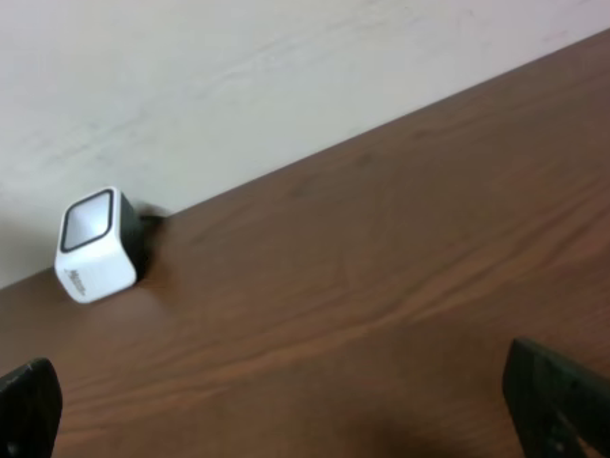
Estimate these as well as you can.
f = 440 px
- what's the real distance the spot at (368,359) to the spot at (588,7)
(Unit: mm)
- 530 mm
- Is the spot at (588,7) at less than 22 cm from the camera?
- No
